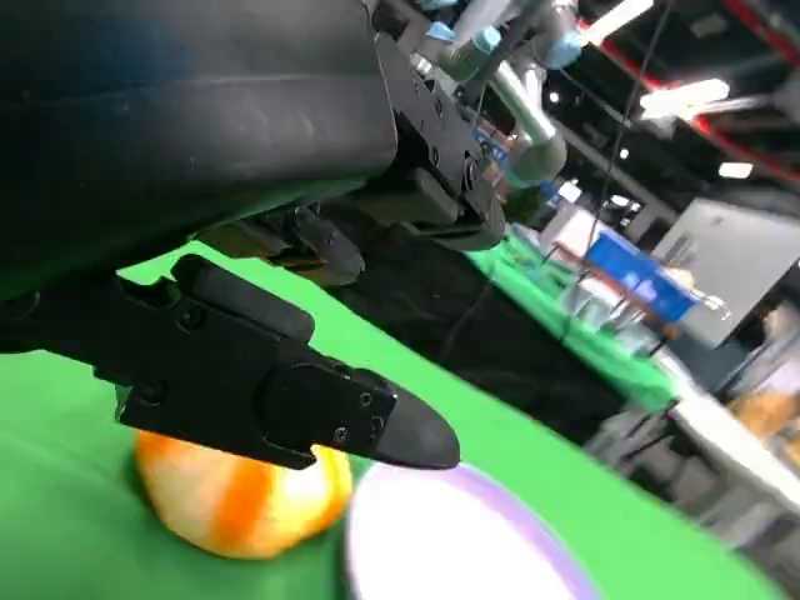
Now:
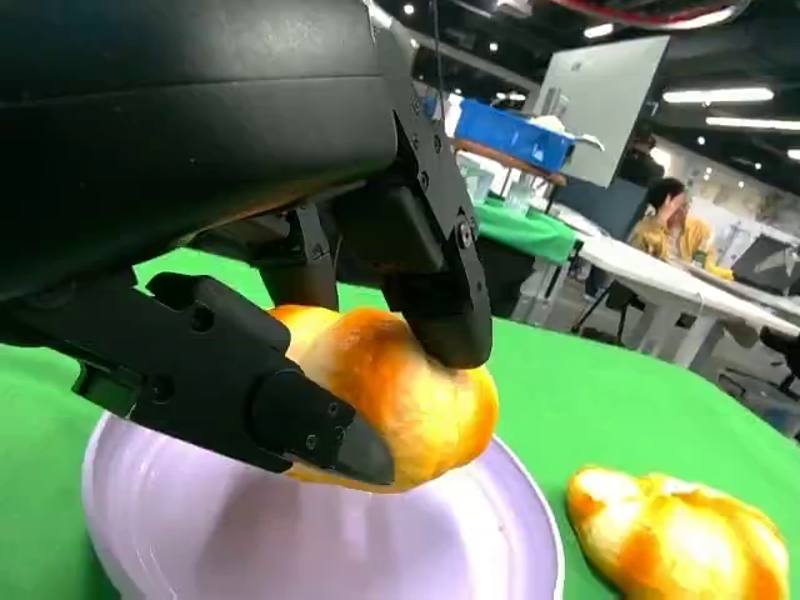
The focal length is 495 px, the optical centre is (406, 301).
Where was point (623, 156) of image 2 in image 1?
[743, 322]
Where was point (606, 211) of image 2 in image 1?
[708, 364]
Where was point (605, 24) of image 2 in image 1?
[745, 163]
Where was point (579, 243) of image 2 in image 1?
[676, 400]
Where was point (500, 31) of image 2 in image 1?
[635, 142]
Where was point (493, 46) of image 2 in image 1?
[623, 153]
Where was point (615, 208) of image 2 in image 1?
[718, 363]
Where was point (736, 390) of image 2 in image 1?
[790, 589]
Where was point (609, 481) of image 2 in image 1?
out of view
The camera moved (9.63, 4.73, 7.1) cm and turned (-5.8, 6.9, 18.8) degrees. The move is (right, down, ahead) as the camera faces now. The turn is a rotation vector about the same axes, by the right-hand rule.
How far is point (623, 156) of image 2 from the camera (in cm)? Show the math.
In image 1: (743, 322)
Lens distortion: small
Without the rotation = (743, 322) rotated by (5.8, -6.9, -18.8) degrees = (648, 179)
Disparity in x = 648 − 623 = 25 px
Pixels from centre = 648 − 406 = 242 px
Depth = (focal length × move right − pixels from centre × move ahead) / disparity = (495 × 9.63 − 242 × 7.1) / 25 = (4766.85 − 1718.2) / 25 = 3048.65 / 25 = 121.9 cm
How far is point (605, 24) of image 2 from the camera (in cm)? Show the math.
In image 1: (745, 163)
Lens distortion: small
Without the rotation = (745, 163) rotated by (5.8, -6.9, -18.8) degrees = (610, 27)
Disparity in x = 610 − 605 = 5 px, too small to triangulate
Depth by eye ≈ 530.0 cm
